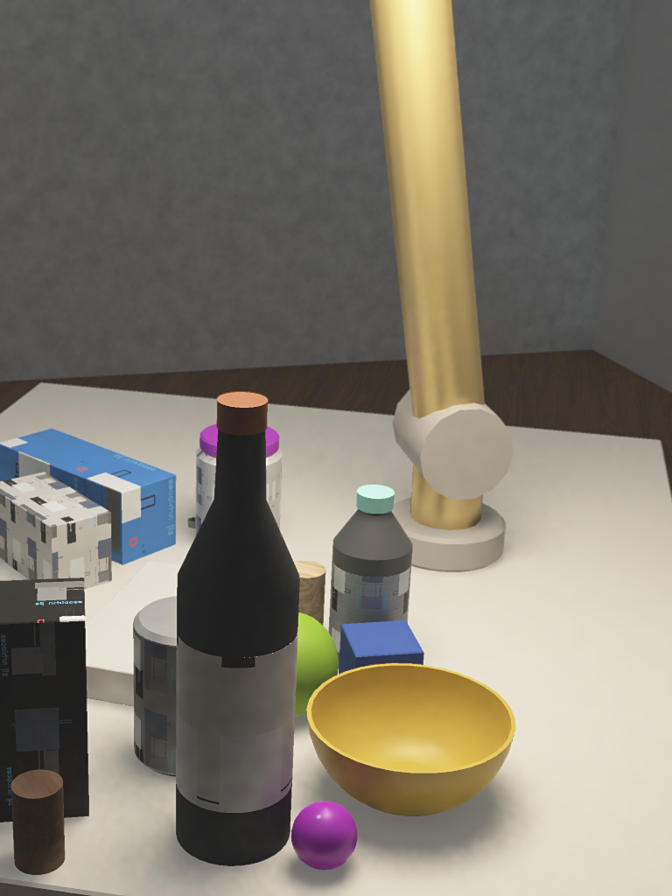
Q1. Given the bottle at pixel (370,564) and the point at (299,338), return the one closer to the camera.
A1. The bottle at pixel (370,564)

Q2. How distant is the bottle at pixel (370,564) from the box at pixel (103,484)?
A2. Approx. 0.33 meters

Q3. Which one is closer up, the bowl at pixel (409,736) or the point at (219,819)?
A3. The point at (219,819)

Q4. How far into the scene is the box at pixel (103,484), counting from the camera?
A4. Approx. 1.28 meters

